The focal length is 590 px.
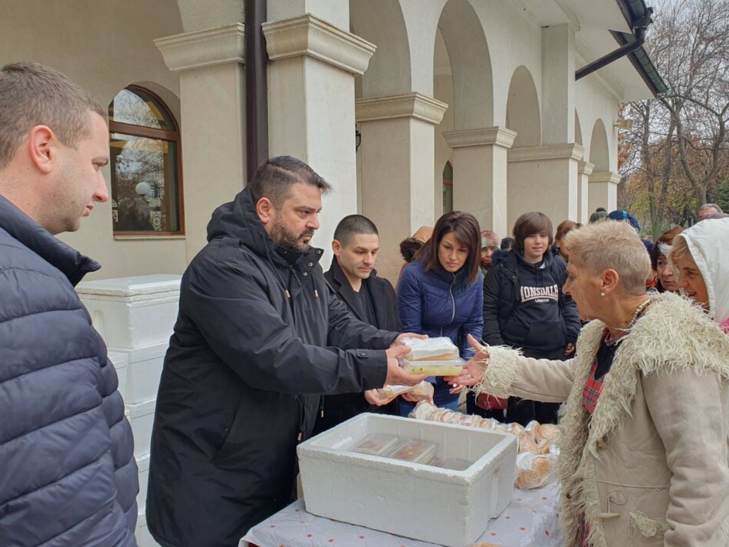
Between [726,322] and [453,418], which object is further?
[453,418]

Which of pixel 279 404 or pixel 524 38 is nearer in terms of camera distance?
pixel 279 404

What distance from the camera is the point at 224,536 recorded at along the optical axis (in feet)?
6.81

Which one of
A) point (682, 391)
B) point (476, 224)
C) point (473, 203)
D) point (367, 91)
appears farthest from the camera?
point (473, 203)

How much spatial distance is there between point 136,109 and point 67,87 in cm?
697

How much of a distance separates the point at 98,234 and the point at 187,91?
121 inches

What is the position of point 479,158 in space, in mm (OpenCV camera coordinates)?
(1621, -1612, 8286)

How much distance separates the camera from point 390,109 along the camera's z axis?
618 centimetres

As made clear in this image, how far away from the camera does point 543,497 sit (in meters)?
2.20

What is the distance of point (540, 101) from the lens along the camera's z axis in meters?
10.3

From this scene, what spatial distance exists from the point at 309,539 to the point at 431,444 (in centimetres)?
60

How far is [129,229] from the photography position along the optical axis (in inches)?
301

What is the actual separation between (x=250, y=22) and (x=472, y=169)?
4595mm

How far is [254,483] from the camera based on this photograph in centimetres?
210

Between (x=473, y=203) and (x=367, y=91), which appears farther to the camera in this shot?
(x=473, y=203)

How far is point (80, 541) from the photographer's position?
3.84 ft

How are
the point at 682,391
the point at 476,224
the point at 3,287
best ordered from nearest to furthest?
the point at 3,287
the point at 682,391
the point at 476,224

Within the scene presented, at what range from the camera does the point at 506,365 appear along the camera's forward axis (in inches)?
96.2

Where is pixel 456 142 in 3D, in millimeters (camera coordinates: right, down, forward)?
(1302, -1849, 8340)

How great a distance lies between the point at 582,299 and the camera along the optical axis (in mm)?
2004

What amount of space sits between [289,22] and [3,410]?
388 cm

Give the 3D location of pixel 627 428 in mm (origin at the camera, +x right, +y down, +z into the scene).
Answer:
(808, 476, 1791)

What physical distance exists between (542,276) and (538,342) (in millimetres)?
522
